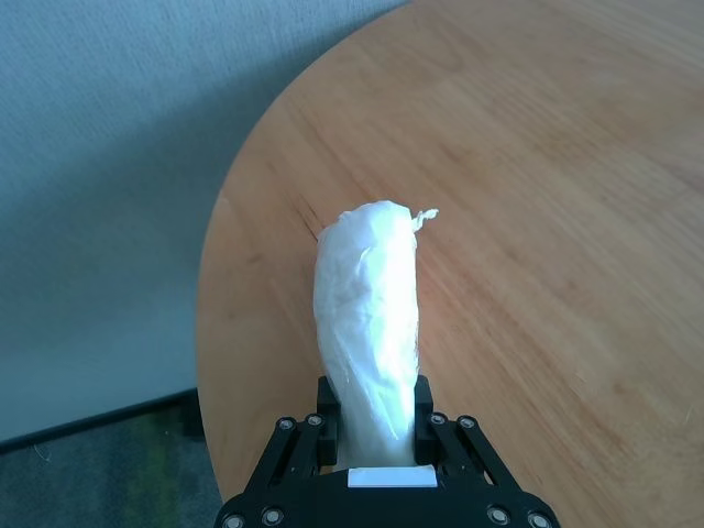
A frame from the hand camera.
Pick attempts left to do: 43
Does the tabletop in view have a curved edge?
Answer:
Yes, the tabletop has a curved edge.
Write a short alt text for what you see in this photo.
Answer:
A black robot gripper with a white, crinkly plastic-wrapped bundle between its jaws, above a light wooden table.
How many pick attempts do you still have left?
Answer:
43 pick attempts
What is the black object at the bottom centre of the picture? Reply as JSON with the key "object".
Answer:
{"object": "your gripper"}
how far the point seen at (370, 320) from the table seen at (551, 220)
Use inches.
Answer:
About 5 in.
